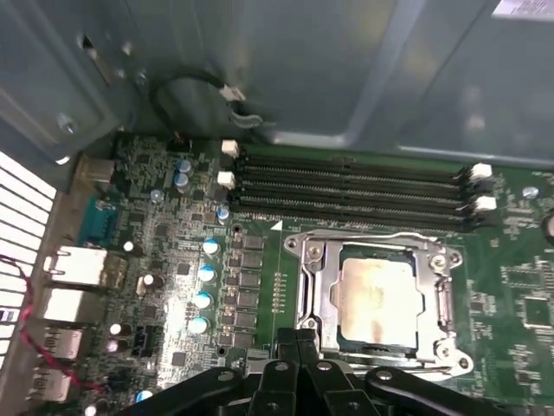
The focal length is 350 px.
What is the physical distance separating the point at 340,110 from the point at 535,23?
0.286 ft

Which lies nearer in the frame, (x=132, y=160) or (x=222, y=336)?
(x=222, y=336)

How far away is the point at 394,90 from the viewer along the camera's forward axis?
0.541ft

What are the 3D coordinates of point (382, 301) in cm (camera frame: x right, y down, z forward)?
(5.6, 4.7, 18.0)

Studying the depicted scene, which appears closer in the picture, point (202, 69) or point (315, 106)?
point (202, 69)

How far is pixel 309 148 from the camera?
0.216 m

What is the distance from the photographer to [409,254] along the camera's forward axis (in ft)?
0.629

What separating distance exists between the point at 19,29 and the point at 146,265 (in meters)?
0.120

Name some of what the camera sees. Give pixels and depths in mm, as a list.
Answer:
- grey case wall [303,70]: 161 mm
- silvery cpu cover [325,299]: 181 mm

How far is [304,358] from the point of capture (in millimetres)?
128

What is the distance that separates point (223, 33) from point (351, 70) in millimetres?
59

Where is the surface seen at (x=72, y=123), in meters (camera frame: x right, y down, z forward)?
(-0.084, -0.037, 0.142)

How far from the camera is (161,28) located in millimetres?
142

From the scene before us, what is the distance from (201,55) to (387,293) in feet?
0.490

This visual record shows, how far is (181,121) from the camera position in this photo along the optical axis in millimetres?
202

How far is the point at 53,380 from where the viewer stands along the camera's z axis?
0.513 feet

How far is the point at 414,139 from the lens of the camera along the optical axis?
202mm

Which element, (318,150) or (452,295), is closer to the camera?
(452,295)
